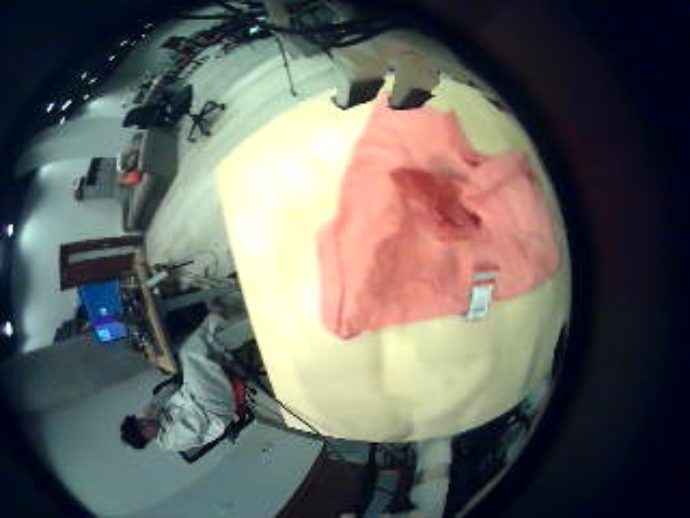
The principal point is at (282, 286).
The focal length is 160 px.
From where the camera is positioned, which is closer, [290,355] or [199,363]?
[290,355]

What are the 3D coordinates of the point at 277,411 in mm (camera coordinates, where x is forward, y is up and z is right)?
(1530, -1395, -58)

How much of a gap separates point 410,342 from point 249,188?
1.376 feet

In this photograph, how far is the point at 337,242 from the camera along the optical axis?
0.22 metres

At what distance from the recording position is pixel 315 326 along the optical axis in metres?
0.29

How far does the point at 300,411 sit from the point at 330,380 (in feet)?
0.51

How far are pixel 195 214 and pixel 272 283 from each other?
6.371ft

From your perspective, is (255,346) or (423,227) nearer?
(423,227)

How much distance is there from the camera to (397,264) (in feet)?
0.55

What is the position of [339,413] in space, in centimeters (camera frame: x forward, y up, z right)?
(29.6, -28.8, 13.1)

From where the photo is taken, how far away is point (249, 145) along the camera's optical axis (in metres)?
0.29

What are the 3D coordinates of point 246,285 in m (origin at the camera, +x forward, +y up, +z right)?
(0.365, 0.003, -0.081)

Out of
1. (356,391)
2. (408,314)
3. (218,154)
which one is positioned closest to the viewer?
(408,314)

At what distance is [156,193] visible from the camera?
2.06 metres

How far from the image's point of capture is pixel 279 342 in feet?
1.13

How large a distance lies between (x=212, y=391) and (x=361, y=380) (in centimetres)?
90.0

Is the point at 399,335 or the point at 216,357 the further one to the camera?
the point at 216,357

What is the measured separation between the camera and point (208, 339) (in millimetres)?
887

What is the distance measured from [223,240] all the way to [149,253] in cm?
287.8

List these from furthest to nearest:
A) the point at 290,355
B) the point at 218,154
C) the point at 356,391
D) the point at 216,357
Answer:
the point at 218,154 > the point at 216,357 > the point at 290,355 > the point at 356,391

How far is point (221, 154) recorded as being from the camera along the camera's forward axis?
1.33m

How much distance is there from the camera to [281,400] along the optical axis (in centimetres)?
38.5

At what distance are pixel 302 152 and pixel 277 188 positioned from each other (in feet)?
0.28
